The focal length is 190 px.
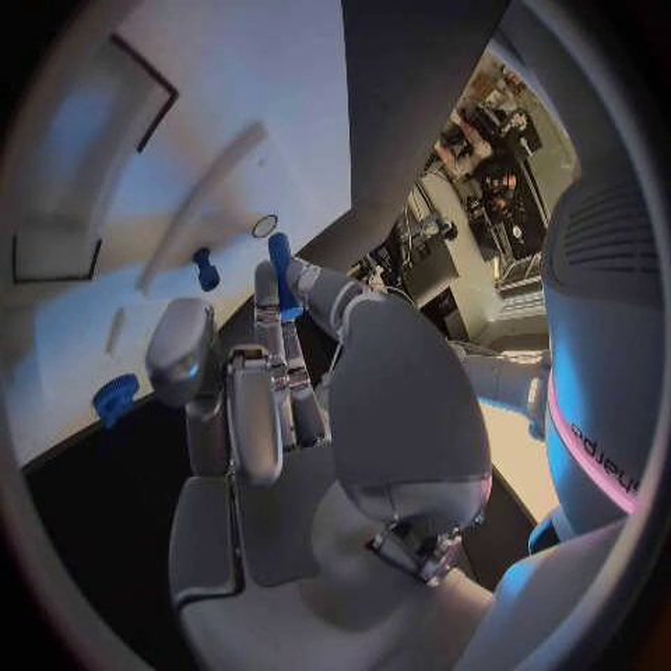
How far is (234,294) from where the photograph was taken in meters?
0.197

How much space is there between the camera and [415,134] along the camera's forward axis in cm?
14.4

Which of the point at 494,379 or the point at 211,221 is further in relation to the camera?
the point at 494,379

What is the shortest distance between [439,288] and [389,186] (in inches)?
51.77

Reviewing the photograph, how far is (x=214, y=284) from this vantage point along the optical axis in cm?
10.4

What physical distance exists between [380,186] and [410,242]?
1251mm

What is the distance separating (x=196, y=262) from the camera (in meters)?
0.100

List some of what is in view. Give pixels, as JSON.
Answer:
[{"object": "small blue peg", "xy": [280, 270]}]

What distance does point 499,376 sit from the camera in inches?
12.11

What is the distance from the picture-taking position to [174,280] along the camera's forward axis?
102 millimetres

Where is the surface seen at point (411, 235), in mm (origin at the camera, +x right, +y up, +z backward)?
(605, 593, -1271)

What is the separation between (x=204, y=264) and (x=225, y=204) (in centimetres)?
3.3

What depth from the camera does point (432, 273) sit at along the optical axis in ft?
4.239

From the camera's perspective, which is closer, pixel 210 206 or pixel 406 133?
pixel 210 206

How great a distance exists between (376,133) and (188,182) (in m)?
0.141

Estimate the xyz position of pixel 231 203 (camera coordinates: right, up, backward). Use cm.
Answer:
(-5.8, 6.1, -9.1)

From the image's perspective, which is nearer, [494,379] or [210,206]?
[210,206]

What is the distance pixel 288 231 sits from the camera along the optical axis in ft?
0.548
